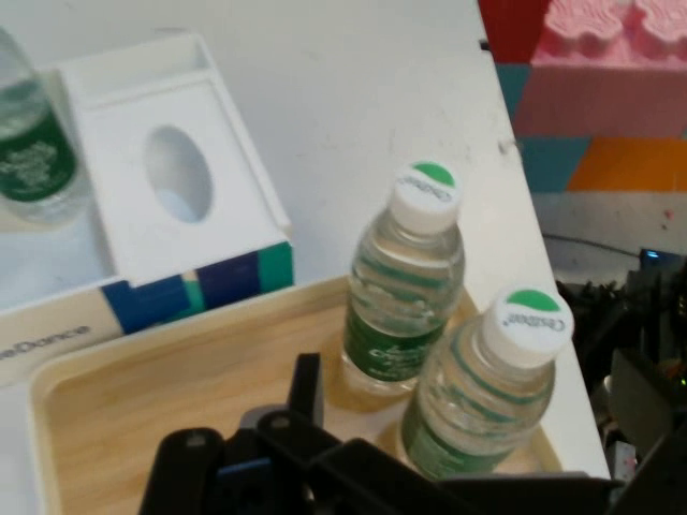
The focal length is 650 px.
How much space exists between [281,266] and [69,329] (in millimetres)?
136

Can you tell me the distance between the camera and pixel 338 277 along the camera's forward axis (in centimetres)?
45.4

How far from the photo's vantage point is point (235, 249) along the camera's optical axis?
0.40 metres

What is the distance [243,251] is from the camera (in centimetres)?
40.1

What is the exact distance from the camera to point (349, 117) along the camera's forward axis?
1.854ft

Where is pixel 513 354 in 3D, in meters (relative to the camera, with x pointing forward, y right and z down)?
(0.247, 0.064, 0.037)

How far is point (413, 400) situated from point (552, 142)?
34.64 inches

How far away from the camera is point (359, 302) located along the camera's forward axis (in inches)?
13.55

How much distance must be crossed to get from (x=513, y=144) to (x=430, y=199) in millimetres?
306

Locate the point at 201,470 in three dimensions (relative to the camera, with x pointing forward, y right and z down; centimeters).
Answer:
(11.3, -2.5, 3.7)

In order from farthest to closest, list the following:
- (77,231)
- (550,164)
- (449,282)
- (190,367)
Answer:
(550,164)
(77,231)
(190,367)
(449,282)

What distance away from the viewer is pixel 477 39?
24.58 inches

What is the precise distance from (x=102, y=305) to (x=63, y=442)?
91 mm

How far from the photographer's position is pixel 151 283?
390mm

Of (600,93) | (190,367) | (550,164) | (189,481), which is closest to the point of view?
(189,481)

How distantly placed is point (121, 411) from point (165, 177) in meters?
0.17

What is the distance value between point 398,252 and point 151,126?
23.4cm

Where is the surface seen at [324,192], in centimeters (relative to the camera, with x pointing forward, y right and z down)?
(52.2, -1.6, -5.2)

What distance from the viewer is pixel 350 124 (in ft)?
1.84

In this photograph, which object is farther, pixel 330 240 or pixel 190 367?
pixel 330 240

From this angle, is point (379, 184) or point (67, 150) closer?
point (67, 150)

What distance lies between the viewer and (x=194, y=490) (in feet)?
0.35

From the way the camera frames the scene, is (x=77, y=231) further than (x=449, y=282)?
Yes
